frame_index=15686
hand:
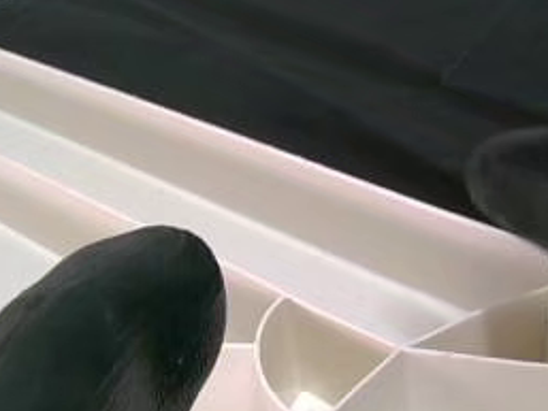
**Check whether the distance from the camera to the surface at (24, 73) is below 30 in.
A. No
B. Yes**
B. Yes

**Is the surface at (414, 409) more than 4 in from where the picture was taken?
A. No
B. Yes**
B. Yes

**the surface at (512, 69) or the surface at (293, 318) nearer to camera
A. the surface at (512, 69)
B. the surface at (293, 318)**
B. the surface at (293, 318)

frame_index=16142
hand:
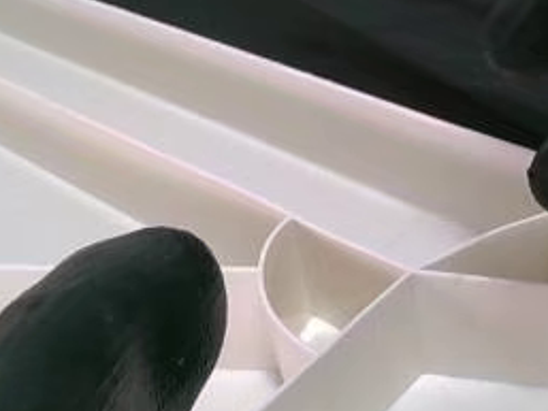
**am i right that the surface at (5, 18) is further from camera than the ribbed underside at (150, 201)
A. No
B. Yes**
B. Yes

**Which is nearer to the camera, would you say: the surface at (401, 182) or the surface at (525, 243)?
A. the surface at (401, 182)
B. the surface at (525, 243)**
B. the surface at (525, 243)

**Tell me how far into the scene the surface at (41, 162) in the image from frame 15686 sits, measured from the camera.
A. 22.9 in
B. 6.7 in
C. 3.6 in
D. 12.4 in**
D. 12.4 in

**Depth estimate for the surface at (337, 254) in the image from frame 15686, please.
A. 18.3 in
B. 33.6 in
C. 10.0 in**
C. 10.0 in

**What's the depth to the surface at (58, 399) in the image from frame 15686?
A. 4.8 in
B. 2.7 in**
B. 2.7 in

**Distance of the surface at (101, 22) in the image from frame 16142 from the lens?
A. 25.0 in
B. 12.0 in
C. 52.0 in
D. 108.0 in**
B. 12.0 in

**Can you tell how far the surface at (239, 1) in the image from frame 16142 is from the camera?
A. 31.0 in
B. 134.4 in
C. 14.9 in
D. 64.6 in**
C. 14.9 in

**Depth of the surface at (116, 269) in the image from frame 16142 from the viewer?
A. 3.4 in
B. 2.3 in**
A. 3.4 in

